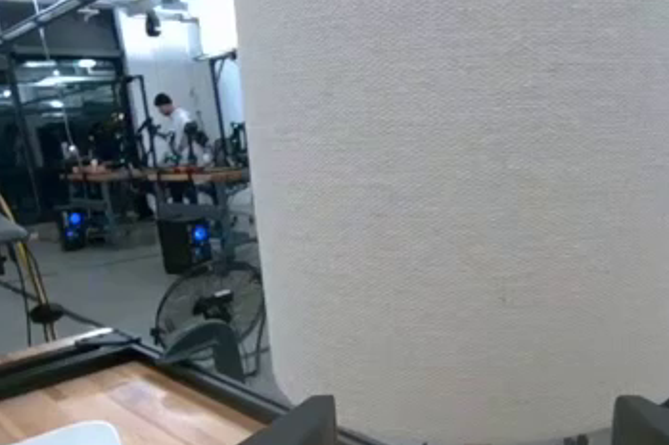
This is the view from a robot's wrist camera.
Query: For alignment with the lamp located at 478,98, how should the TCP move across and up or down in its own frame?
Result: 0.4 centimeters right and 5.2 centimeters up
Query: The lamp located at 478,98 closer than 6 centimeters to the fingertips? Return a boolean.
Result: False
